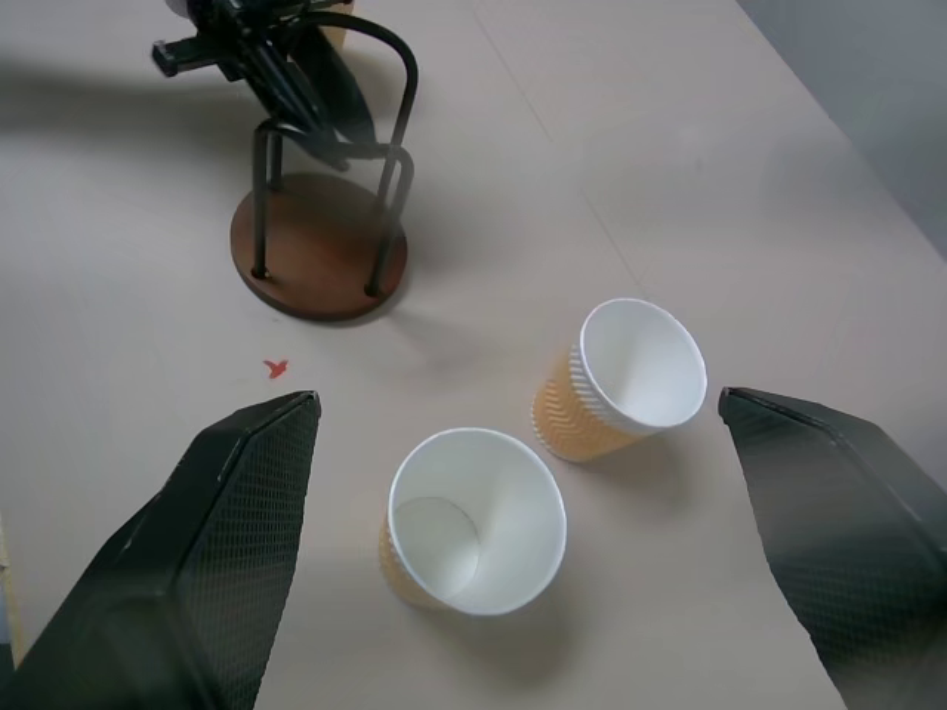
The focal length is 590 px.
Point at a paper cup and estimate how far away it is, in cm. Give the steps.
Position in the image: (629, 383)
Edges: (534, 406), (695, 342)
Apparent span = √((695 - 534)² + (406 - 342)²) = 173 px
True span ≈ 10.0 cm
Distance from the camera = focal length · true span / apparent span = 590 · 10.0 / 173 = 34.1 cm
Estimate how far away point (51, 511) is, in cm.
25.3
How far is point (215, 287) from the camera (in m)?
0.323
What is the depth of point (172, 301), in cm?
31.1
